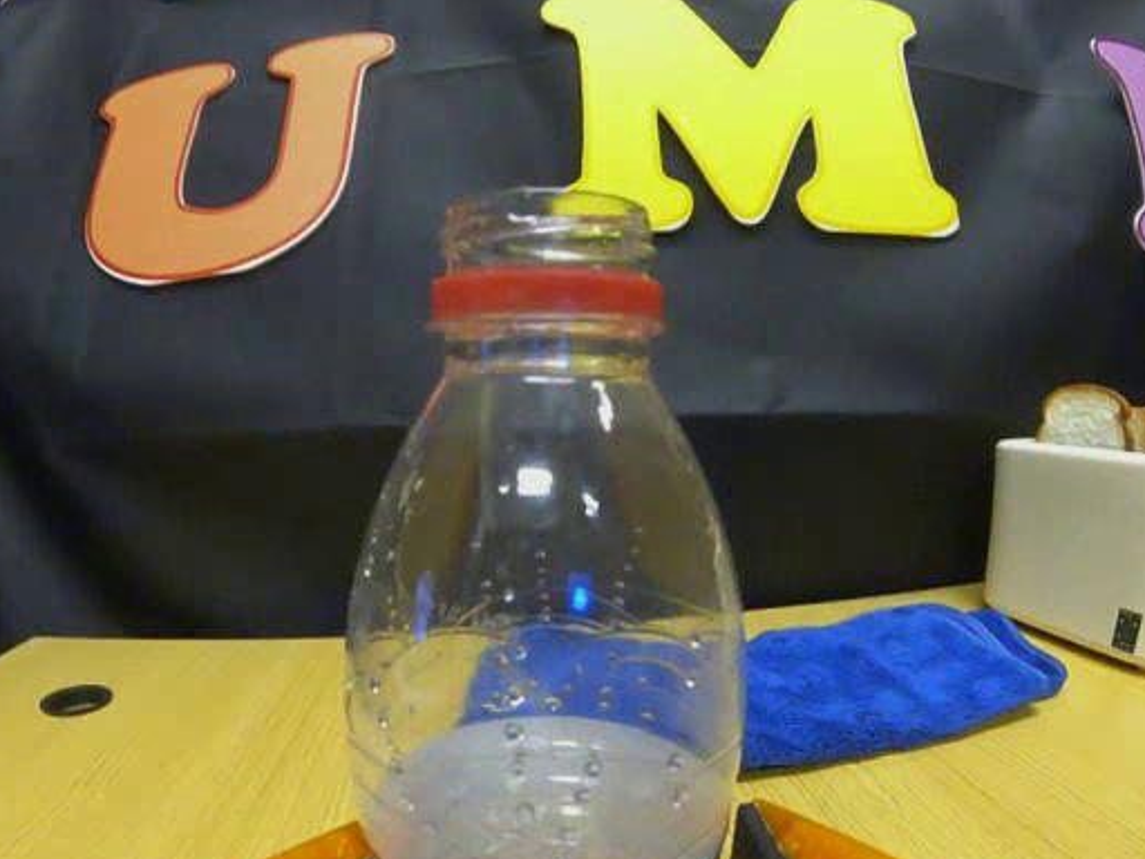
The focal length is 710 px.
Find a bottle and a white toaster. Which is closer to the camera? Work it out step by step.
Bottle: at (544, 703), depth ≈ 9.0 cm
White toaster: at (1119, 535), depth ≈ 34.5 cm
Comparison: 9.0 < 34.5
Answer: bottle
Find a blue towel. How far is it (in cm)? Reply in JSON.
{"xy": [882, 681], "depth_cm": 32.1}
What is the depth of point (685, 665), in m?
0.097
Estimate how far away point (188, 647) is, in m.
0.466
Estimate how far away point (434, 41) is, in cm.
43.3
